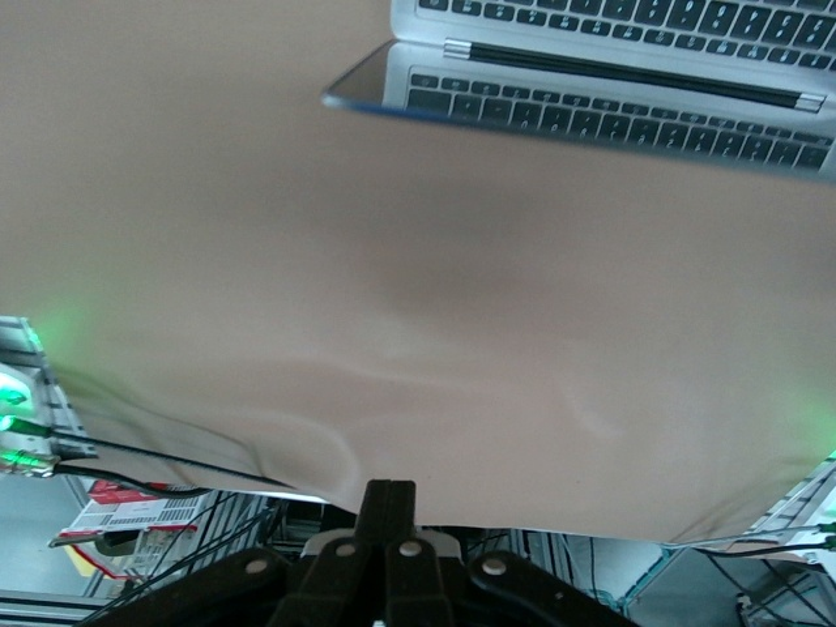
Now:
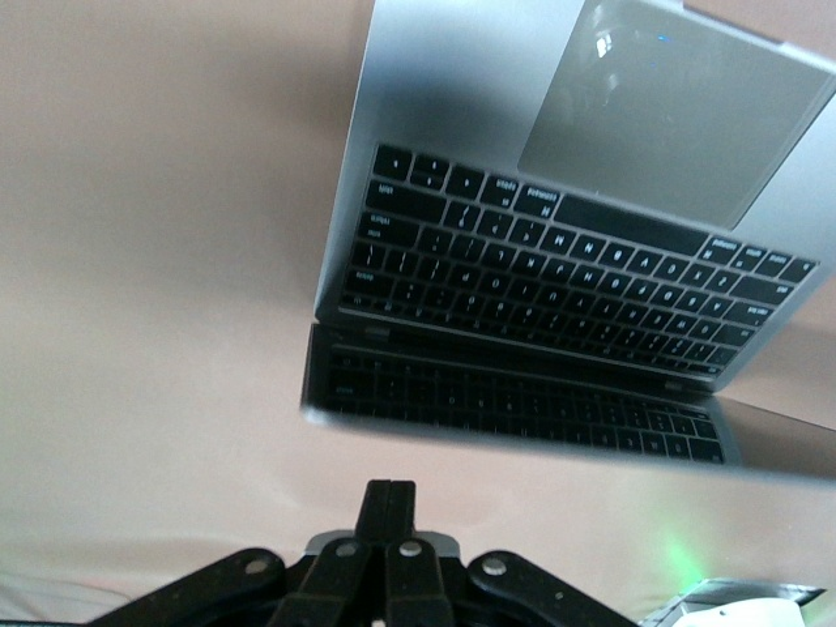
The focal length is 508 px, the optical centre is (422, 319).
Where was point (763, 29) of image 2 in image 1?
out of view
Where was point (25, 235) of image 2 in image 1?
out of view
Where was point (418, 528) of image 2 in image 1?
[519, 345]
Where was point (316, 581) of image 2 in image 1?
on the gripper
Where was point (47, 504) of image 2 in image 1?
[163, 320]
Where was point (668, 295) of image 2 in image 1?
out of view
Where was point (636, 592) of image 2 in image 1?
[779, 450]
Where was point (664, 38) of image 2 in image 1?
out of view
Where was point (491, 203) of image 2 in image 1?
out of view
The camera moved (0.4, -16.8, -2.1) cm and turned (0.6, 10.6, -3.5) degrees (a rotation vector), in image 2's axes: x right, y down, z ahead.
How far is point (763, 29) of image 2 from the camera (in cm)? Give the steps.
Match in image 1: out of view, so can't triangulate
Depth ≈ 22.7 cm
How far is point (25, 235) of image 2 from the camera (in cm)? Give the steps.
Match in image 1: out of view, so can't triangulate
Depth ≈ 27.0 cm
